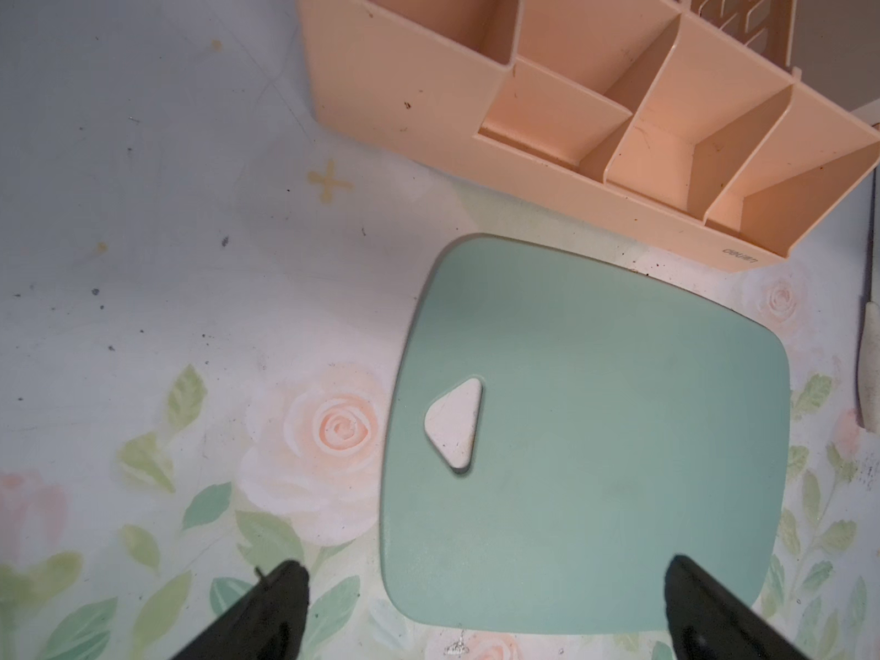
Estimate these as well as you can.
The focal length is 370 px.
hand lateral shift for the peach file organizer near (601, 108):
2.4 inches to the right
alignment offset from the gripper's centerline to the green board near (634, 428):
4.3 inches to the right, then 3.8 inches down
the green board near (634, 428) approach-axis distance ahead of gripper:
6.3 inches
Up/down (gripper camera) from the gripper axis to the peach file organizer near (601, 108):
up
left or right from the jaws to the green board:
right
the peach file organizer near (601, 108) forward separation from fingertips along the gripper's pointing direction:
6.7 inches
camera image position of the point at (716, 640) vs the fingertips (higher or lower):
lower
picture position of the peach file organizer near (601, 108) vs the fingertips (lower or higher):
higher
